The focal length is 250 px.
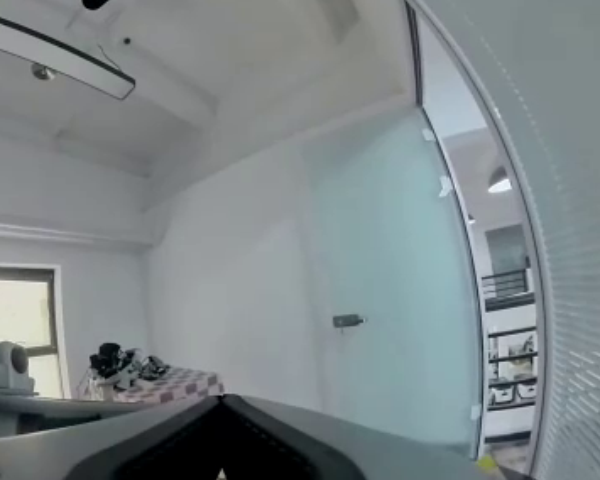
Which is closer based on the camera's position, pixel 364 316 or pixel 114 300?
pixel 364 316

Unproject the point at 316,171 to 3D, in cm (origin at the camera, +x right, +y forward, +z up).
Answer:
(13.3, 192.2, 50.5)

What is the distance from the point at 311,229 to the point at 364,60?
1.463 metres

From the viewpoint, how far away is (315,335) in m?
1.745

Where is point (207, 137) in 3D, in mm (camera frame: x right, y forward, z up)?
(-929, 2501, 1106)

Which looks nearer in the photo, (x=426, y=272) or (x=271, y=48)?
(x=426, y=272)

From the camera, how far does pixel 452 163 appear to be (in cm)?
162.9

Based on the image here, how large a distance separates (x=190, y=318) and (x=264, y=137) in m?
1.843

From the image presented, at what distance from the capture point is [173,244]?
2.470m

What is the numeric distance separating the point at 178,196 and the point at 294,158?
1.373m

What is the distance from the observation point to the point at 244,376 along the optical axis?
6.306 feet

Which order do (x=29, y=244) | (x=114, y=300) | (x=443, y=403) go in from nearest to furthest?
(x=443, y=403), (x=29, y=244), (x=114, y=300)

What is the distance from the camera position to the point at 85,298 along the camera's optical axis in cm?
197.1

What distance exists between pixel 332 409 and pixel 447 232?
137.9 cm

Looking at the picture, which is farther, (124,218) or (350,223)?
(124,218)

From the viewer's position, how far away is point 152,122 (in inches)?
92.68

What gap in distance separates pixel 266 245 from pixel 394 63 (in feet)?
5.768

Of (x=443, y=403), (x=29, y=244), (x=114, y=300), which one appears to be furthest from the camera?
(x=114, y=300)

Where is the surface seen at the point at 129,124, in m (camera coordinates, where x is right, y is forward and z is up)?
(-1.724, 2.218, 1.307)

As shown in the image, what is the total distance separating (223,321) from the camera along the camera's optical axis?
2077mm

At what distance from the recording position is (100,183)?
7.280 ft

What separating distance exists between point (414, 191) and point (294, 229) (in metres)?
0.858

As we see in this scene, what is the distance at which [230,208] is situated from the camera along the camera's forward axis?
7.295 feet
